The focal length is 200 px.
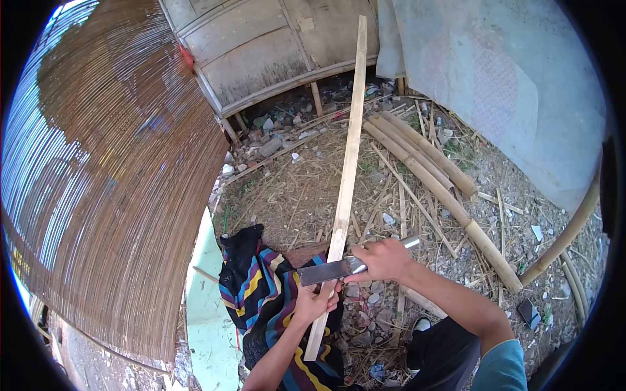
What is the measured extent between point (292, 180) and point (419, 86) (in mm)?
1122

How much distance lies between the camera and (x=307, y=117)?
2.21 metres

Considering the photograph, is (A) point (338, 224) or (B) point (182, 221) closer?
(A) point (338, 224)

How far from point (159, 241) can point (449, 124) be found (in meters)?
2.39

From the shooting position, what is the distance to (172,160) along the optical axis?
117.9 centimetres

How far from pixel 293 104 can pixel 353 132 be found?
253.7cm

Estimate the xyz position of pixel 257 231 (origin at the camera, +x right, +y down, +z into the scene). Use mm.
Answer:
(-329, 281, 1234)

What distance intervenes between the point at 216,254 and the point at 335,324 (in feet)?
3.04

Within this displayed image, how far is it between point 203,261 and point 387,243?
1304 mm

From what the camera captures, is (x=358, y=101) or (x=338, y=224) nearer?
(x=338, y=224)

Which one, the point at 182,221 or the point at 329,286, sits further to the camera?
the point at 182,221

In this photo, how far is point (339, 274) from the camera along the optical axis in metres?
0.34

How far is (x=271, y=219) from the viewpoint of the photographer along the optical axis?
1.30m

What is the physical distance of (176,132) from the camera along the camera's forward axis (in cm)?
123.5

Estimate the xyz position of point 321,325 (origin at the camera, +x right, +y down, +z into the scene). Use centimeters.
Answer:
(2.5, 28.3, 33.9)

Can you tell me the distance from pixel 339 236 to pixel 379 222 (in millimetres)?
752

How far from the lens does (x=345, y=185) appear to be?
38.7 centimetres

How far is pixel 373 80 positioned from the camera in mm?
2245

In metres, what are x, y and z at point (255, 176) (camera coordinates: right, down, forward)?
(-0.447, -0.090, 1.632)

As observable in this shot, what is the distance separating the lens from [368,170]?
1.28 m

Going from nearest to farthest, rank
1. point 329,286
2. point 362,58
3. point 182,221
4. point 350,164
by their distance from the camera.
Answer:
point 329,286
point 350,164
point 362,58
point 182,221

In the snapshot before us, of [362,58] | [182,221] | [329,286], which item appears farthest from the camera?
[182,221]

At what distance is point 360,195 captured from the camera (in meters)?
1.20
